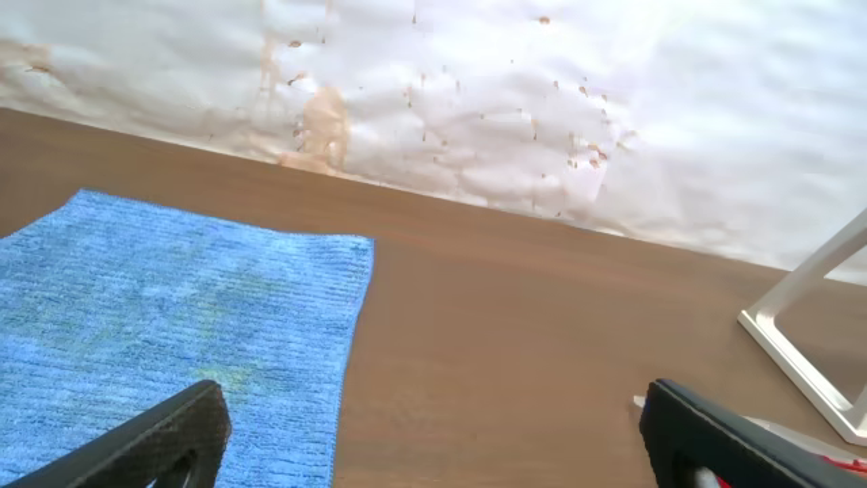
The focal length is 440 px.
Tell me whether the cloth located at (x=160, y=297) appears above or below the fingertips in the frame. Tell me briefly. In the frame, the cloth located at (x=160, y=297) is above the fingertips.
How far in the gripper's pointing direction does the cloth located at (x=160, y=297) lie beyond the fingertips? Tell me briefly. About 199mm along the axis.
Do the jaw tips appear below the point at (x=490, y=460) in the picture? No.
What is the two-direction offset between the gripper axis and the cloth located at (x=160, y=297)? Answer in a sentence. The sideways and vertical offset from the gripper's axis to the cloth located at (x=160, y=297) is 217mm to the left and 112mm down.
